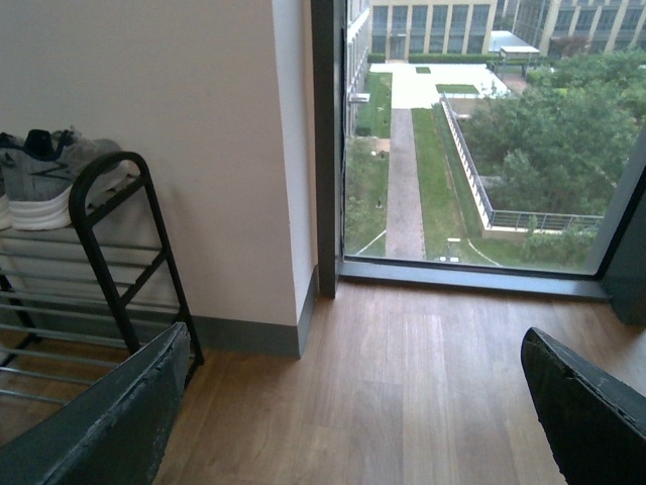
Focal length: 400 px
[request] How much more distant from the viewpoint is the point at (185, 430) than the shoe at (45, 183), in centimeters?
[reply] 25.7 centimeters
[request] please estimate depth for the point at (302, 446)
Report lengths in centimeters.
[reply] 81.0 centimeters
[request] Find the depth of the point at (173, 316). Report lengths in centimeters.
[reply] 95.0 centimeters
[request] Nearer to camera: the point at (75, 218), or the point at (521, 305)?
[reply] The point at (75, 218)
